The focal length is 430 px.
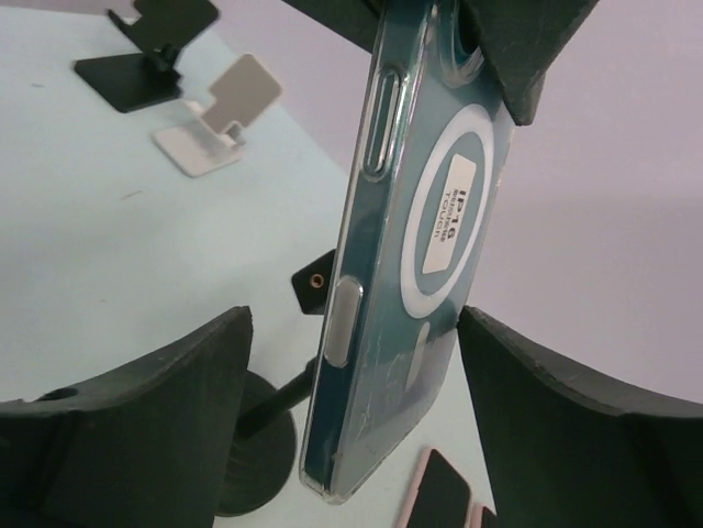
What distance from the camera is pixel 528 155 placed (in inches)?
24.82

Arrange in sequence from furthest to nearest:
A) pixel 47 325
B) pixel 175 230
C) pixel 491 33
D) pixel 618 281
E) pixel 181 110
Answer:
pixel 618 281
pixel 181 110
pixel 175 230
pixel 47 325
pixel 491 33

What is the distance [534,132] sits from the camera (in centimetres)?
61.4

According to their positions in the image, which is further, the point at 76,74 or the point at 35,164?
the point at 76,74

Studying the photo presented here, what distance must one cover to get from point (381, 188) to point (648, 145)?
25.31 inches

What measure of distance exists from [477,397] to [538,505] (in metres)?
0.042

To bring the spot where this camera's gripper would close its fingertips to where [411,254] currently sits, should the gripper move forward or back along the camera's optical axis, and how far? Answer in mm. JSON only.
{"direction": "back", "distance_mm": 51}

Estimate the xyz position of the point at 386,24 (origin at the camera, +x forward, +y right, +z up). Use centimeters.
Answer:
(7.7, 0.5, 4.4)

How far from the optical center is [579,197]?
2.064 ft

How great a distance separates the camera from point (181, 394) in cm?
9.2

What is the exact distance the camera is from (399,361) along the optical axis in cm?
11.3

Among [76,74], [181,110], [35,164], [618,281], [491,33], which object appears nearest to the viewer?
[491,33]

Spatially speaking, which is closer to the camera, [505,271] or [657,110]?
[657,110]

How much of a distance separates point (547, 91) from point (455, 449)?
0.492 meters

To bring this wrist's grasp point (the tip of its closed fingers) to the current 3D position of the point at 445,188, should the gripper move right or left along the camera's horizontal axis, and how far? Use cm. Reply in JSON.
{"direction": "right", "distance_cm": 2.3}

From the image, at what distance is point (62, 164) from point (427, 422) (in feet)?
1.550

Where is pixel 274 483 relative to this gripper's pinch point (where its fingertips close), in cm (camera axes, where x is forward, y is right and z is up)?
(19.4, -6.5, -15.7)

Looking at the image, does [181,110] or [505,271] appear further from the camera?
[505,271]

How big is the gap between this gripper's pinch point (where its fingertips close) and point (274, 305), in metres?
0.327

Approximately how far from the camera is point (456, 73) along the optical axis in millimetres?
88

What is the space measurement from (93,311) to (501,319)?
62.7cm

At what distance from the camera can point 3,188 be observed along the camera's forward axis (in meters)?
0.336

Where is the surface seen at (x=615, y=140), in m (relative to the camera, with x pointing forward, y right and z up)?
(0.584, 0.356, 0.174)

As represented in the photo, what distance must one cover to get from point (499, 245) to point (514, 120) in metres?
0.606

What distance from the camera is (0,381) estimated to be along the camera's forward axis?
0.878 ft

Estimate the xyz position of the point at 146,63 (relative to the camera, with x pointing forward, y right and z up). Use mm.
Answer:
(536, -265, 257)

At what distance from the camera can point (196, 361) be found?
0.326 feet
